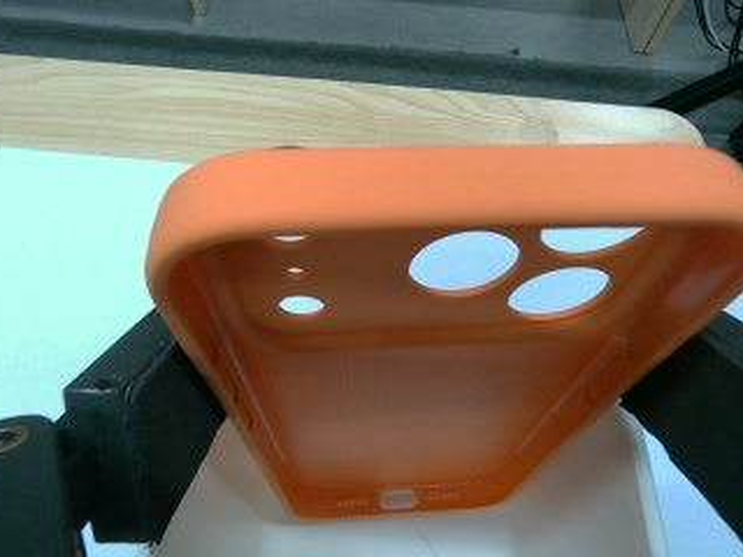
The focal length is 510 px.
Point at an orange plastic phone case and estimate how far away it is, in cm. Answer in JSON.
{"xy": [326, 319], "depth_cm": 7.5}
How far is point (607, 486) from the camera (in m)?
0.10
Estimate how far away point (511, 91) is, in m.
1.23
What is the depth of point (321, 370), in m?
0.09
